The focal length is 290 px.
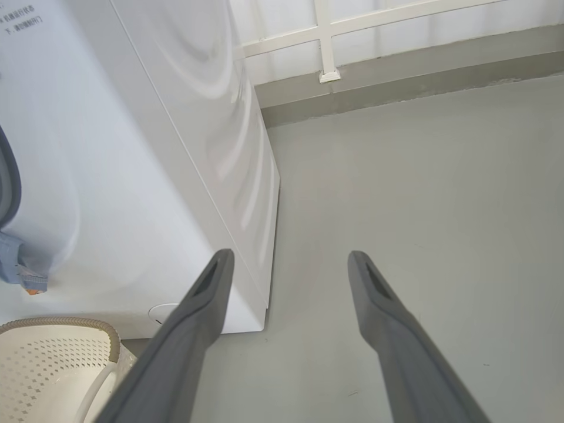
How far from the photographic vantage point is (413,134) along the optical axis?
717mm

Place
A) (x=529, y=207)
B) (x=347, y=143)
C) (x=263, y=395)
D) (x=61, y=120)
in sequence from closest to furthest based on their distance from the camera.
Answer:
(x=61, y=120) → (x=263, y=395) → (x=529, y=207) → (x=347, y=143)

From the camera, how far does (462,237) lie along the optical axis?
1.525ft

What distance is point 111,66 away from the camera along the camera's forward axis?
0.19 m

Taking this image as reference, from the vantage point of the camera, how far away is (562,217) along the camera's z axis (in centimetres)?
43.9

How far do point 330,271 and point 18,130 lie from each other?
43.2 centimetres

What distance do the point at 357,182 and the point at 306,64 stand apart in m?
0.51

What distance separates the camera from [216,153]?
1.116 ft

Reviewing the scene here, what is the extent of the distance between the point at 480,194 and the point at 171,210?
540 millimetres

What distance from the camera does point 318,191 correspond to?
64.7 centimetres

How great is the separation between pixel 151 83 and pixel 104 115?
2.06 inches

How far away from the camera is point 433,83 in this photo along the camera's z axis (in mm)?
819

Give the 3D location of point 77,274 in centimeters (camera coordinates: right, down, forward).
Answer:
(-24.7, 7.6, 33.7)

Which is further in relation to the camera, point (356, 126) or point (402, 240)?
point (356, 126)

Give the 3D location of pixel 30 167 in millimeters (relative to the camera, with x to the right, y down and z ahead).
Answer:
(-232, -40, 254)

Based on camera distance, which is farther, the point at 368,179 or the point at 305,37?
the point at 305,37

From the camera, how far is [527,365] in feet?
1.04

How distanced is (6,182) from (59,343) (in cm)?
30.1

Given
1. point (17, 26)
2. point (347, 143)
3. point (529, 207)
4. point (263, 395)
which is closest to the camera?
point (17, 26)

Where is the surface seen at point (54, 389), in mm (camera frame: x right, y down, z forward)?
(-386, 304, 464)

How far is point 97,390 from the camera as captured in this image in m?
0.30

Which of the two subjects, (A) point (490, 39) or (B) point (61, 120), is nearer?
(B) point (61, 120)

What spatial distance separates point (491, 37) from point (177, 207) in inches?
44.81
